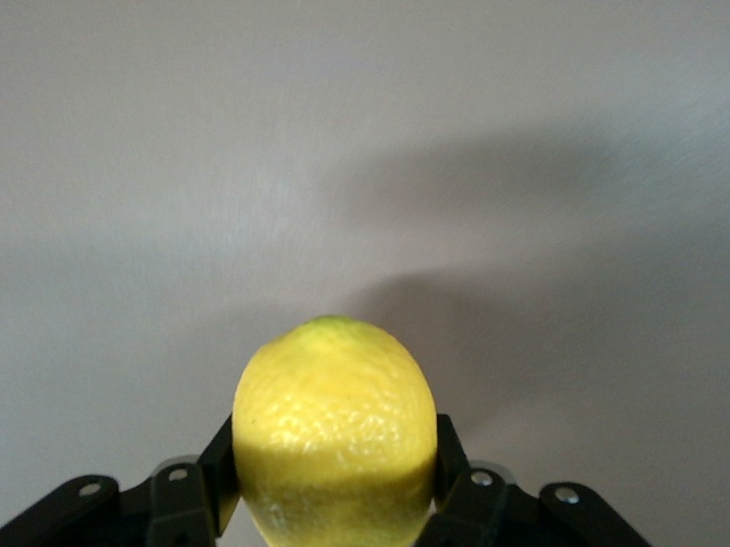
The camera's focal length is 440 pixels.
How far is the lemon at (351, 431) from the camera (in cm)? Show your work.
True size ≈ 5.7 cm
Endpoints: (233, 431), (435, 431)
Size in the image = 435 - 233 = 202 px
Depth = focal length · true size / size in the image = 440 · 5.7 / 202 = 12.4 cm
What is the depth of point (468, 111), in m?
0.172
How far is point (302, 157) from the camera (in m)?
0.182
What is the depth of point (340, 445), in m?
0.111
